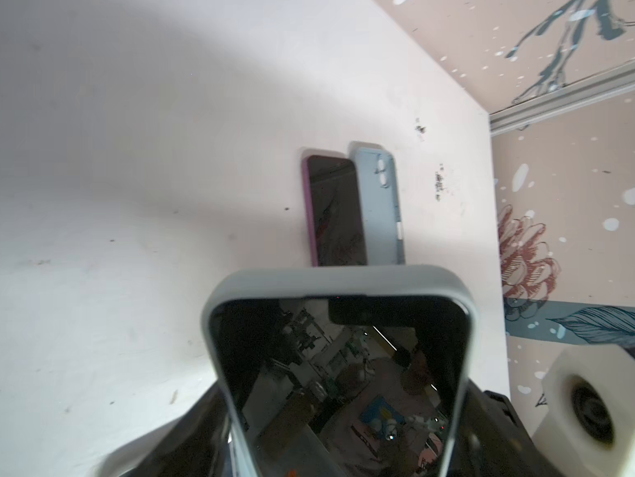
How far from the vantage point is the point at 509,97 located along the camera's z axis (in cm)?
60.8

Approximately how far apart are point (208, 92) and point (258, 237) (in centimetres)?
11.2

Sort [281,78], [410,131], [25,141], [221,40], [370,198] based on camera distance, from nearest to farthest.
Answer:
[25,141] → [221,40] → [281,78] → [370,198] → [410,131]

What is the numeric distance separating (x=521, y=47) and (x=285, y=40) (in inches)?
18.73

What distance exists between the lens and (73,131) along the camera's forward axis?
171 millimetres

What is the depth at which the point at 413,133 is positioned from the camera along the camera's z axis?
0.411m

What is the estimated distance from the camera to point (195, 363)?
0.202m

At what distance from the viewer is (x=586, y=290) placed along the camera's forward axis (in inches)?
21.11

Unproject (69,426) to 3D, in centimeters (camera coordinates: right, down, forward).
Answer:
(-13.1, 9.4, 16.1)

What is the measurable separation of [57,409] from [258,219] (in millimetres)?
154

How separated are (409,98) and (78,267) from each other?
1.404 feet

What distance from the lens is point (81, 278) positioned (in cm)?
16.8

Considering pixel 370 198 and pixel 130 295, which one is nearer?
pixel 130 295

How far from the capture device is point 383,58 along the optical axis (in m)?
0.376

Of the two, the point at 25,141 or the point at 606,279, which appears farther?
the point at 606,279

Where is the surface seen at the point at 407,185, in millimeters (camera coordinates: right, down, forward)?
(132, -72, 390)

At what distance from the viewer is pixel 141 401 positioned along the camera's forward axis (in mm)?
181
